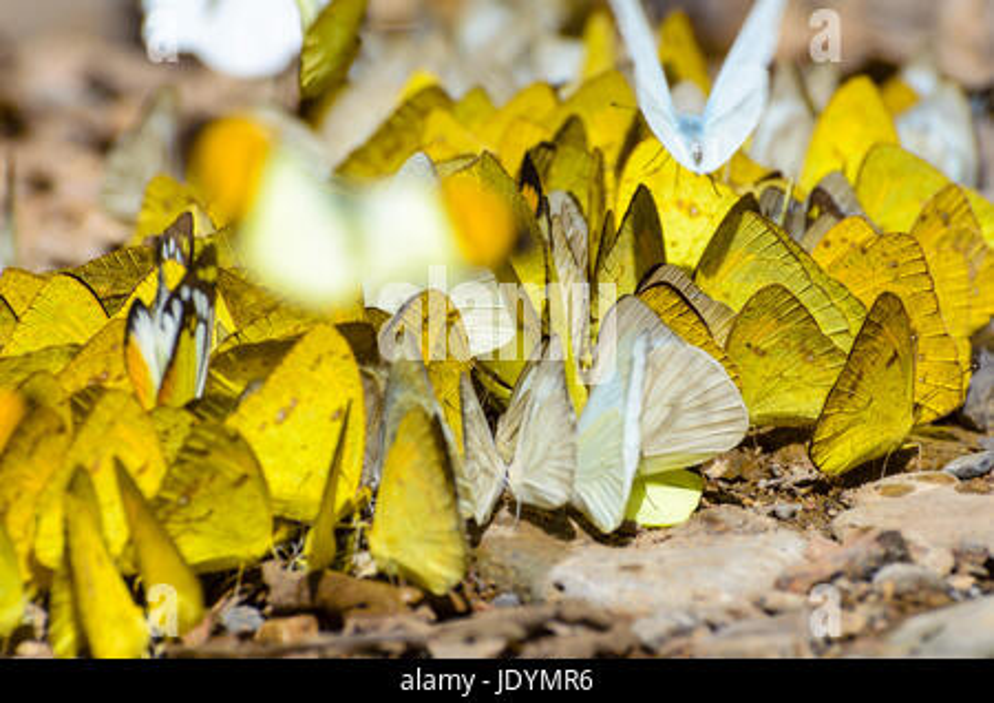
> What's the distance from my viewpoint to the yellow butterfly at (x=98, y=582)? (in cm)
27cm.
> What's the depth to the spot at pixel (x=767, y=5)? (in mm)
343mm.
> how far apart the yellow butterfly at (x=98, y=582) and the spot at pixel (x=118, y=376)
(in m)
0.05m.
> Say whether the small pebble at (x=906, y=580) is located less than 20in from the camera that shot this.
Yes.
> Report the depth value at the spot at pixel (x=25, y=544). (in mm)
284mm.
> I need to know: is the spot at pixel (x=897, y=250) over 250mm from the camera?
Yes.
